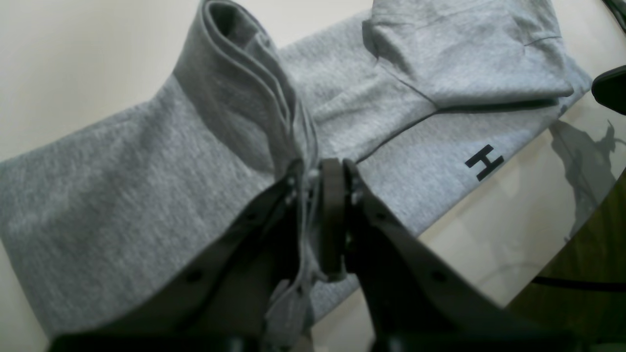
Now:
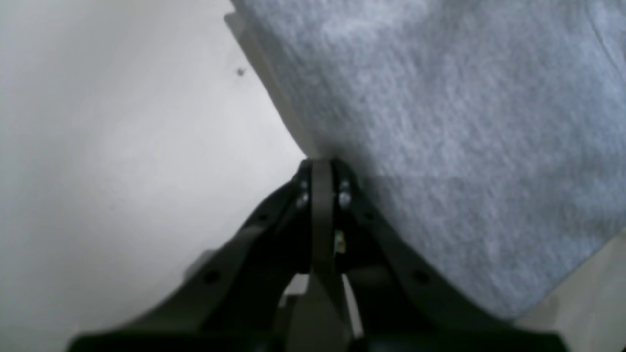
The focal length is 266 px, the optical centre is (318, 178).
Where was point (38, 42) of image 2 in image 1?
[28, 111]
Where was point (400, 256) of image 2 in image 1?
on the gripper
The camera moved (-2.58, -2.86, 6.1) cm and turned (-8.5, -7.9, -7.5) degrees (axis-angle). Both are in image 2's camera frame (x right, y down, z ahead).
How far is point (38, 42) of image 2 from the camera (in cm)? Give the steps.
Match in image 1: (28, 111)
Lens distortion: too large to triangulate
Estimated depth ≈ 11.2 cm
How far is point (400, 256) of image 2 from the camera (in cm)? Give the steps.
Match in image 1: it moves with the camera, so can't triangulate
Estimated depth ≈ 6.8 cm
